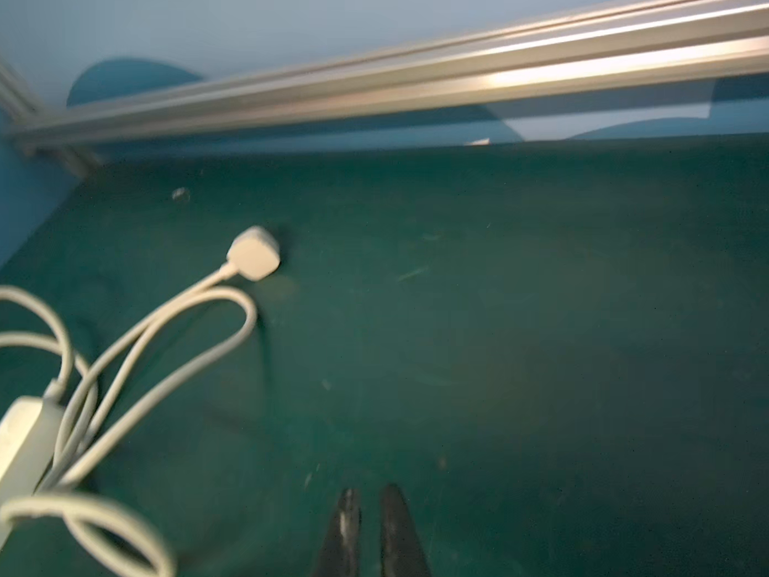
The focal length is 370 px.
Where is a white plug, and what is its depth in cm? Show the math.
Location: (253, 256)
Edges: (236, 270), (273, 238)
Size in pixels = √((273 - 236)² + (270 - 238)²) = 49 px
True size ≈ 4.0 cm
Distance from the camera = focal length · true size / size in pixels = 370 · 4.0 / 49 = 30.2 cm
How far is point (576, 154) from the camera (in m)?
0.270
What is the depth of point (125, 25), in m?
0.385
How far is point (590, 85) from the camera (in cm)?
21.2
